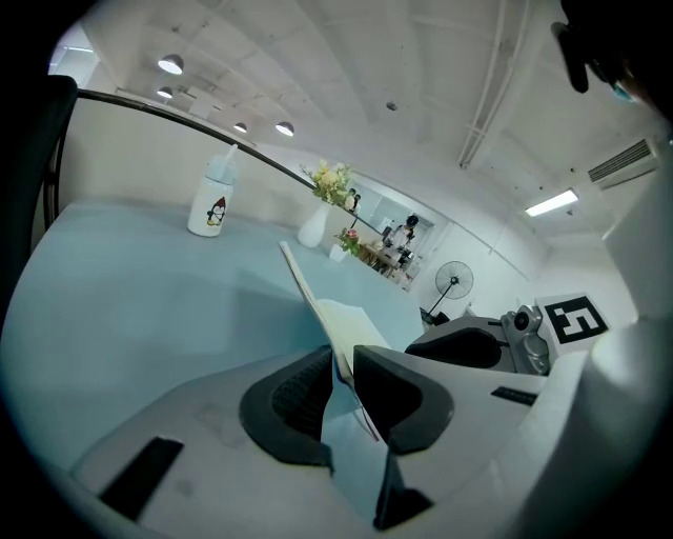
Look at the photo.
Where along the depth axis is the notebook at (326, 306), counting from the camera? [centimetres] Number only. 31.8
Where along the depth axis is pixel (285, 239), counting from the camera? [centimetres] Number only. 58.8
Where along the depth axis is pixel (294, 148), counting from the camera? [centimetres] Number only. 421.4
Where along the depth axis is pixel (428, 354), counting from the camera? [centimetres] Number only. 13.2
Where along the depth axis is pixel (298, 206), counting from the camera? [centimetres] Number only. 81.1
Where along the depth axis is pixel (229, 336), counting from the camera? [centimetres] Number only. 16.4
